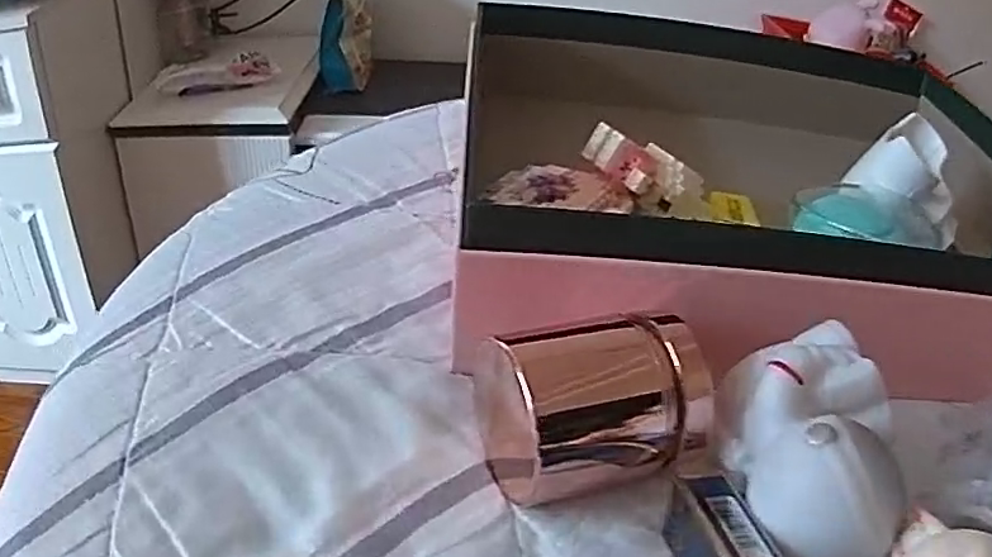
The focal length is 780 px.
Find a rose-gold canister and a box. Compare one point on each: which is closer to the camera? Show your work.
Rose-gold canister: at (584, 405), depth ≈ 18.2 cm
Box: at (774, 120), depth ≈ 40.0 cm
Comparison: 18.2 < 40.0
Answer: rose-gold canister
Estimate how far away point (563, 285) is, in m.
0.220
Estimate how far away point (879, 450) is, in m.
0.165
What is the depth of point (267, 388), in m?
0.233
